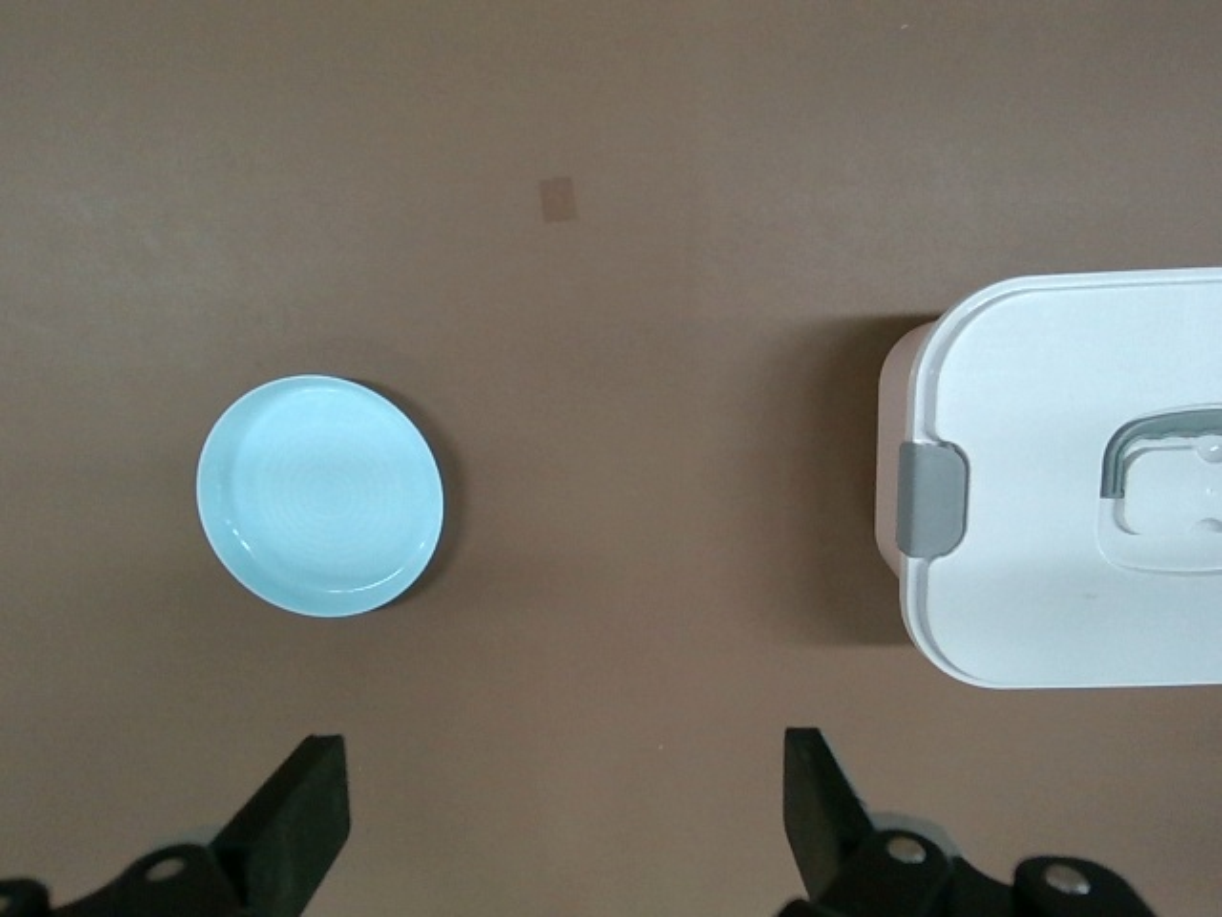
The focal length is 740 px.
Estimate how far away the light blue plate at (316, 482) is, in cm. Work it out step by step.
Real size ≈ 18.6 cm
Opposite edges: (197, 496), (442, 496)
Apparent size = 442 - 197 = 245 px
Distance from the camera = focal length · real size / apparent size = 740 · 18.6 / 245 = 56.2 cm
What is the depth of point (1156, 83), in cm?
50.9
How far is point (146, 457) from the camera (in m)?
0.56
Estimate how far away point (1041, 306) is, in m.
0.39
